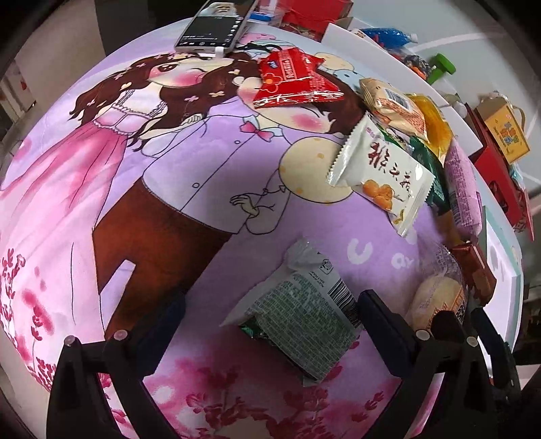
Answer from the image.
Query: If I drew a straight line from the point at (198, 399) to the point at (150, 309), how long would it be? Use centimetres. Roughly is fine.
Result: 7 cm
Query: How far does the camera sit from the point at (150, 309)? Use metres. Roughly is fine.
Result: 0.10 m
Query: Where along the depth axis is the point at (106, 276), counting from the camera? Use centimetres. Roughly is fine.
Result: 10 cm
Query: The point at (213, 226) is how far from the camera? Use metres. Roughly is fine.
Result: 0.12 m
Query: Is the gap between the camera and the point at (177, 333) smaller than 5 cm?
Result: no
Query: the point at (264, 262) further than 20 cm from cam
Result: no
